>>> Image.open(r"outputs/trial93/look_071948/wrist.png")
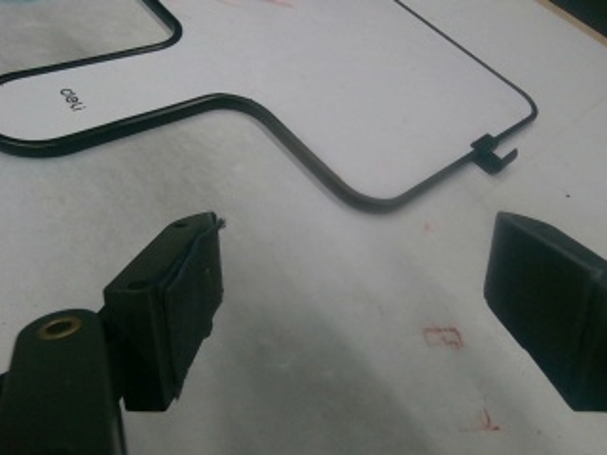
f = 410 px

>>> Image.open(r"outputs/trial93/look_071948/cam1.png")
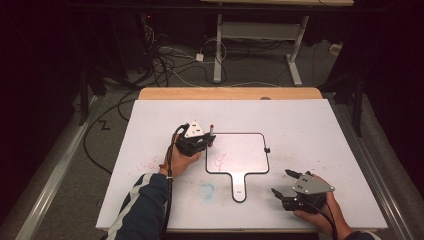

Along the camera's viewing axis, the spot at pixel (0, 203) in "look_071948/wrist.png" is 0.126 m out.
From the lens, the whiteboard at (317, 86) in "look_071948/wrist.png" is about 0.194 m away.
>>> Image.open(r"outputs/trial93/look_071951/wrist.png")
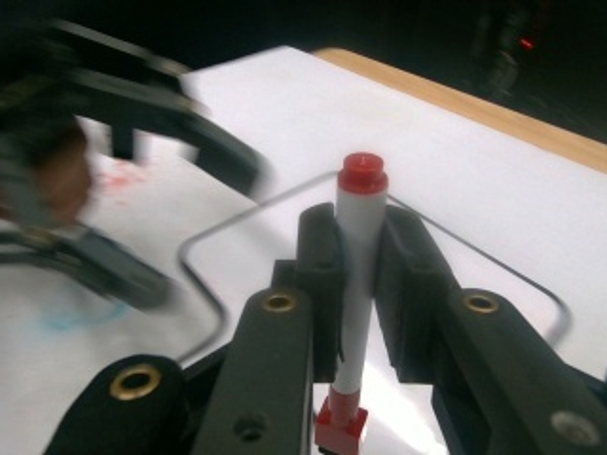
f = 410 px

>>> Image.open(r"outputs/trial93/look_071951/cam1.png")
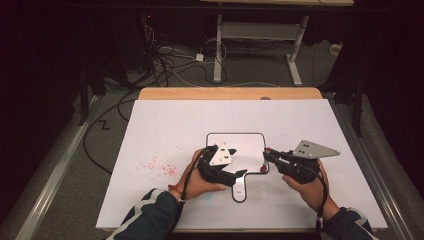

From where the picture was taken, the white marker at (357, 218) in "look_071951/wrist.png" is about 0.093 m away.
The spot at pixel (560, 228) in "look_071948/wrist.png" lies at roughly 0.182 m from the camera.
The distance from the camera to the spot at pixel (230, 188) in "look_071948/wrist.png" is 0.150 m.
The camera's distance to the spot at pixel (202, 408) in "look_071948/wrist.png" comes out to 0.105 m.
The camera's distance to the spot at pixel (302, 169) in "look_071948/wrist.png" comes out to 0.164 m.
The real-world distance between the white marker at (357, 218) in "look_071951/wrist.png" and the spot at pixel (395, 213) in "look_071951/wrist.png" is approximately 0.012 m.
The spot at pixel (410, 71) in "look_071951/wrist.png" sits 1.549 m from the camera.
